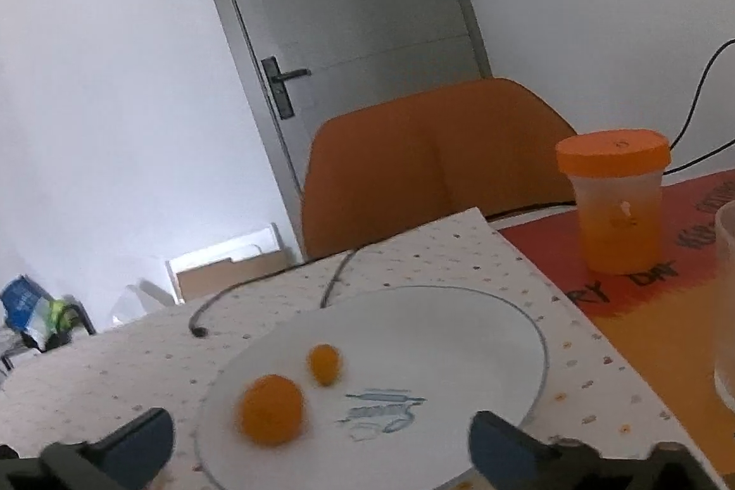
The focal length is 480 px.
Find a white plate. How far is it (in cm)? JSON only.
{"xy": [430, 358], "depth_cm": 29.9}
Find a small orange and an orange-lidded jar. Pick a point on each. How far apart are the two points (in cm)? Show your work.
Small orange: pixel (271, 409), depth ≈ 26.5 cm
Orange-lidded jar: pixel (616, 169), depth ≈ 28.3 cm
Offset across the image ≈ 28.6 cm
Depth offset = 28.3 - 26.5 = 1.8 cm
Straight-line distance = sqrt(offset across the image^2 + depth offset^2) = sqrt(28.6^2 + 1.8^2) = 28.7 cm
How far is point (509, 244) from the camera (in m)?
0.432
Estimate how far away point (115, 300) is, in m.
1.831
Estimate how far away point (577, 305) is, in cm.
31.6
